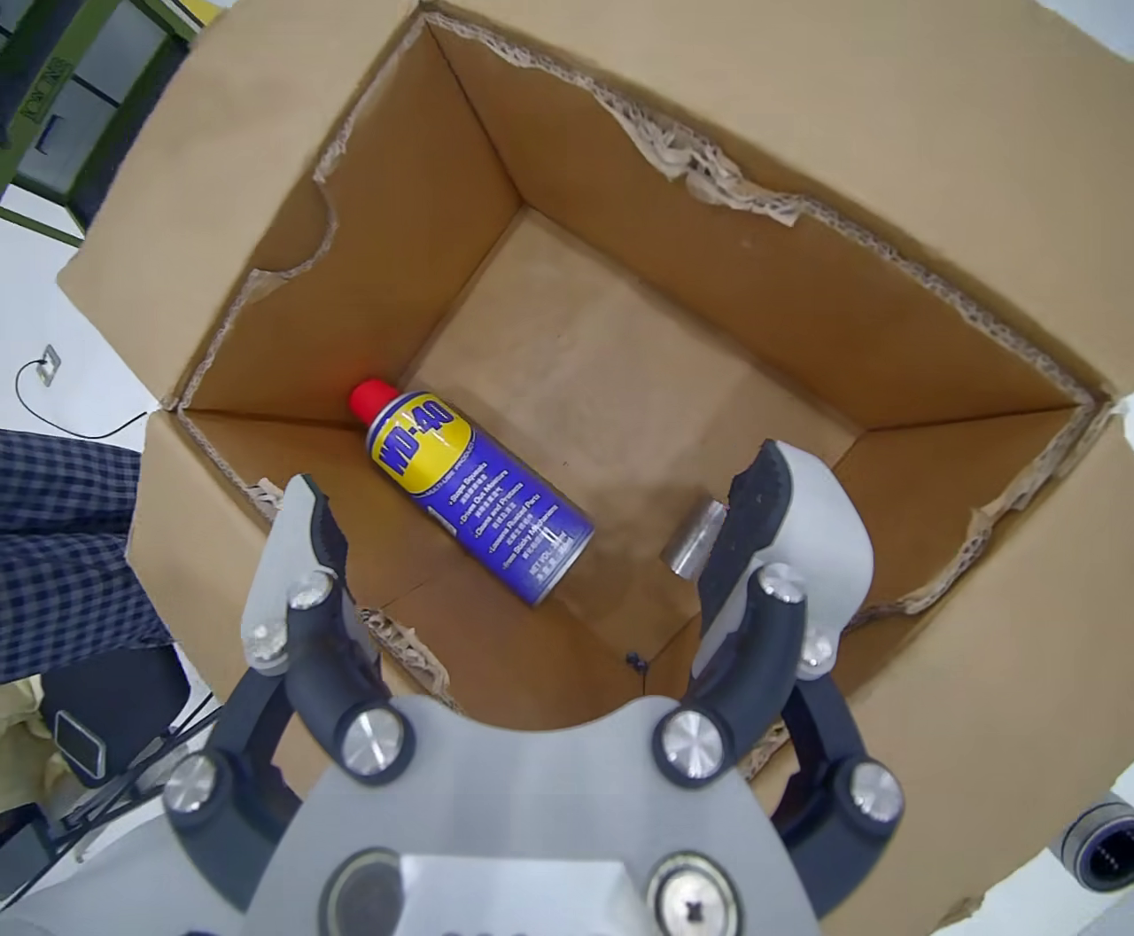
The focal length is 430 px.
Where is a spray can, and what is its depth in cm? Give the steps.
Pixel: (479, 495)
Edge pixels: (430, 515), (495, 441)
Size in the image = √((495 - 430)² + (515 - 441)²) = 98 px
Physical size ≈ 6.2 cm
Depth = focal length × physical size / size in the image = 430 × 6.2 / 98 = 27.2 cm
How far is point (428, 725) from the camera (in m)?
0.061
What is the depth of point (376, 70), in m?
0.179
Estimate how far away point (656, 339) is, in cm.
29.3
